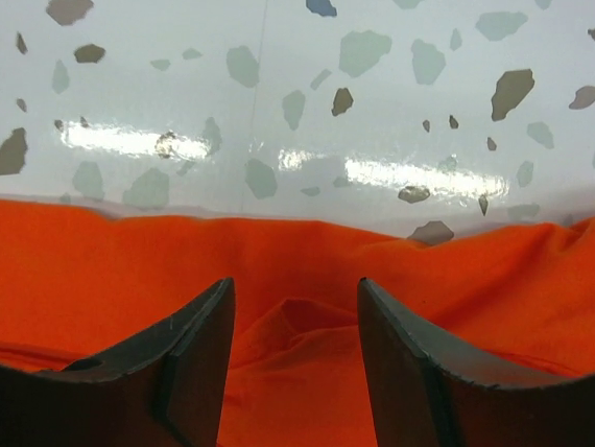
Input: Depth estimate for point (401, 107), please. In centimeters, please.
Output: 18.3 cm, roughly.
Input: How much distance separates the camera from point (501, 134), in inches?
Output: Roughly 7.2 in.
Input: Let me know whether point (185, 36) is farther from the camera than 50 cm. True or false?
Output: False.
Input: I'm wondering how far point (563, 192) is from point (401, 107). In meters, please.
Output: Roughly 0.083 m in a straight line.
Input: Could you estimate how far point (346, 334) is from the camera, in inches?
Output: 6.5 in, roughly.
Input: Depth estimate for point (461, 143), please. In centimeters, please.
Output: Somewhere near 18.3 cm.
